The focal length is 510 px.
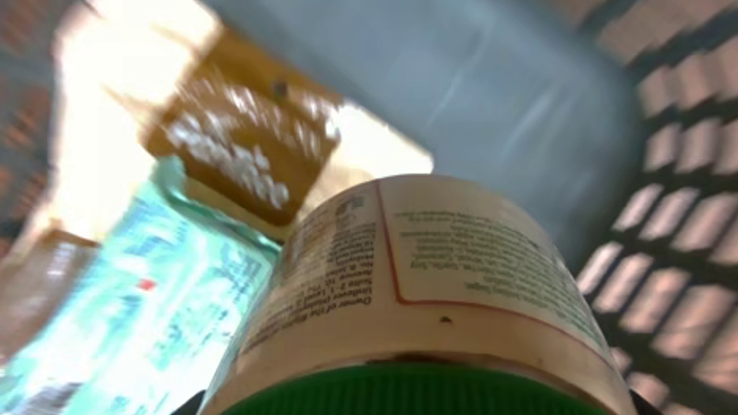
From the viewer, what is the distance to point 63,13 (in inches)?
8.01

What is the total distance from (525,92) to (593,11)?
0.161 feet

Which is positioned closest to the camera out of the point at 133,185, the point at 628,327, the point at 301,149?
the point at 628,327

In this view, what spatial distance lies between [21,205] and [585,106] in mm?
263

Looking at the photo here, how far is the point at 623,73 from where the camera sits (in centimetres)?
23.2

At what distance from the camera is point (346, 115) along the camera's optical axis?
0.242 m

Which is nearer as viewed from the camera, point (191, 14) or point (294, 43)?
point (191, 14)

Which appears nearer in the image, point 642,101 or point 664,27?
point 664,27

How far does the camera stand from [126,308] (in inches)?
8.12

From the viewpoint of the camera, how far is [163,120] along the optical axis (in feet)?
0.711

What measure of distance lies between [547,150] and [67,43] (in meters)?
0.214

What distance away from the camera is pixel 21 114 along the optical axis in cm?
21.2

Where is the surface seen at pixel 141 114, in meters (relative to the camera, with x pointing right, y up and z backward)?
(-0.092, 0.037, -0.216)

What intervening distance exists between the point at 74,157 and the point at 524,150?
199mm

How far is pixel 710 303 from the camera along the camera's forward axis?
0.153 meters

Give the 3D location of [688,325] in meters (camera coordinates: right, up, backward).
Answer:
(0.103, -0.038, -0.157)

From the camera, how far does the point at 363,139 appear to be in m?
0.244
